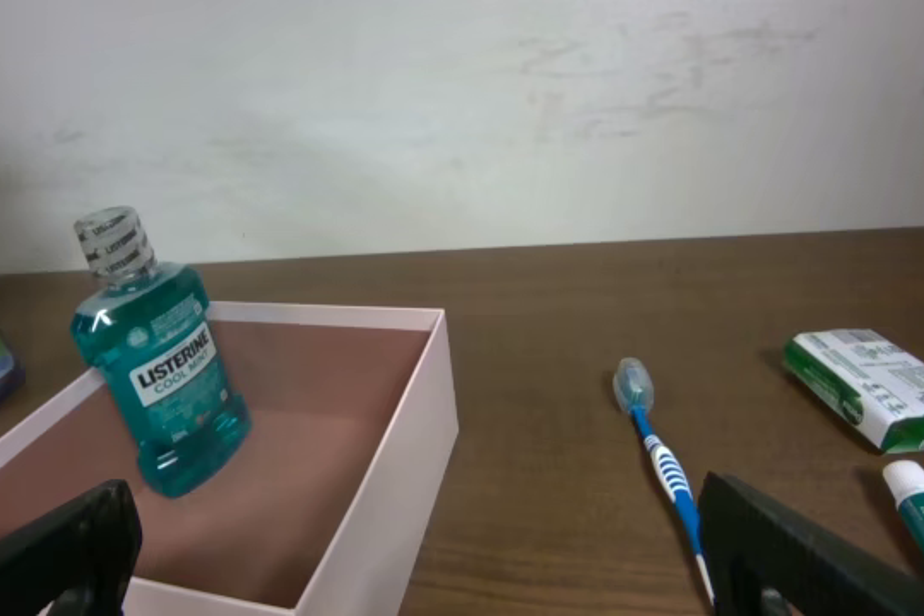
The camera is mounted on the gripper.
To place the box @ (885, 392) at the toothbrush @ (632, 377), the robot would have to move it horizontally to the left in the image.
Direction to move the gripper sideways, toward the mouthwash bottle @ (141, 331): left.
